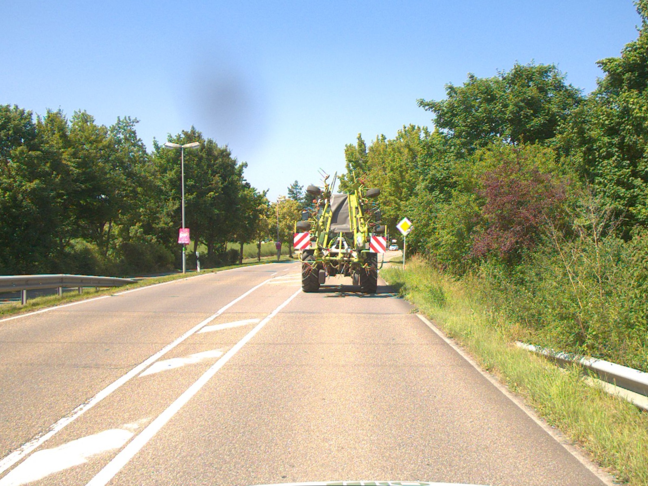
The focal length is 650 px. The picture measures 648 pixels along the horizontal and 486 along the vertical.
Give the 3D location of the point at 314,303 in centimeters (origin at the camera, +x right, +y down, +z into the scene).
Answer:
(-22, 142, 1604)

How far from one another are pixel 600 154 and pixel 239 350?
1018cm

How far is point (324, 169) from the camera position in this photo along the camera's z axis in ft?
59.6

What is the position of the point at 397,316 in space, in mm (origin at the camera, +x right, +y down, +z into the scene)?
(1480, 1427, 13228)

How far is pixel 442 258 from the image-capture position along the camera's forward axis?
26214 millimetres

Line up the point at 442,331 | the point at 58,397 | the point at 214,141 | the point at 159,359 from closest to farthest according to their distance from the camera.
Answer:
the point at 58,397 < the point at 159,359 < the point at 442,331 < the point at 214,141

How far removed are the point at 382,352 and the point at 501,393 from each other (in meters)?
2.67

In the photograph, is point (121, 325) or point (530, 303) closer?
point (530, 303)

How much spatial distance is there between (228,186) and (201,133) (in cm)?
514

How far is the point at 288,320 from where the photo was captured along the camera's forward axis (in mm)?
12671

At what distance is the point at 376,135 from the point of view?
64782mm

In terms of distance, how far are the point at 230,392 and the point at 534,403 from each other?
9.85 feet

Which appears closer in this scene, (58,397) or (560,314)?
(58,397)

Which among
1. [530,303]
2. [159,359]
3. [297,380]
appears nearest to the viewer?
[297,380]

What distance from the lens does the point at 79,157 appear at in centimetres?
3478

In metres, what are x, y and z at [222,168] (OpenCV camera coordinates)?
(-8.64, -6.06, 56.27)

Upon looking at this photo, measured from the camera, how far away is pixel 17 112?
2929cm

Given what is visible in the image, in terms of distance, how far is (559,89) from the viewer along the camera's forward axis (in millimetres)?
28905

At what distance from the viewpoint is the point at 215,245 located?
67346mm

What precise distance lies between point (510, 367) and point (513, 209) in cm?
1009

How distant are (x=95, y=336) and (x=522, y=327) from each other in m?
6.59

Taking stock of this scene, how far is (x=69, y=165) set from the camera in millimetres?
30211

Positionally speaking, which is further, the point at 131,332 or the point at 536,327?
the point at 131,332
